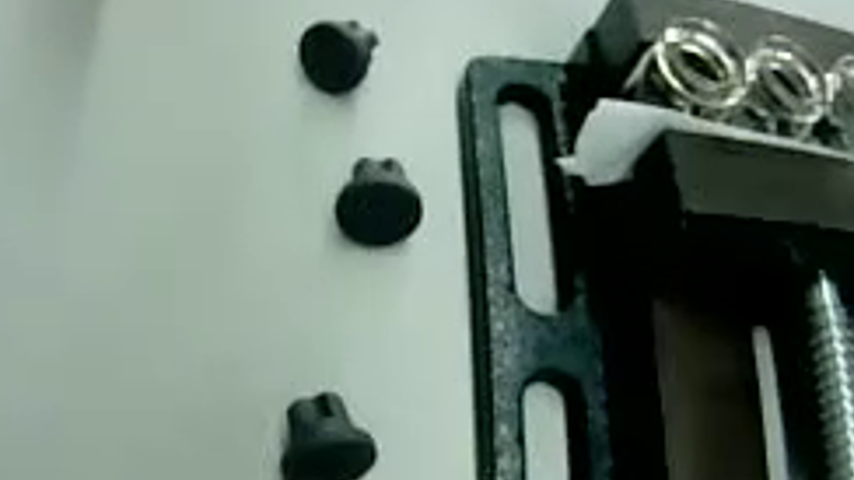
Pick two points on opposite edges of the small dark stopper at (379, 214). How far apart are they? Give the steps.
Real span ≈ 1.9 cm
Edge pixels: (379, 159), (379, 247)
Span in pixels = 247 - 159 = 88 px
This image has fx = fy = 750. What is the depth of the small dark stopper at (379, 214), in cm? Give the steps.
Depth = focal length * real span / span in pixels = 750 * 1.9 / 88 = 16.2 cm
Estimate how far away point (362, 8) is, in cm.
19.0
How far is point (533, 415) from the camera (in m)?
0.153
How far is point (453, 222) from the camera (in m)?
0.170
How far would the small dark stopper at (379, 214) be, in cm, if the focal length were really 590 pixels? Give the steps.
Depth = focal length * real span / span in pixels = 590 * 1.9 / 88 = 12.7 cm
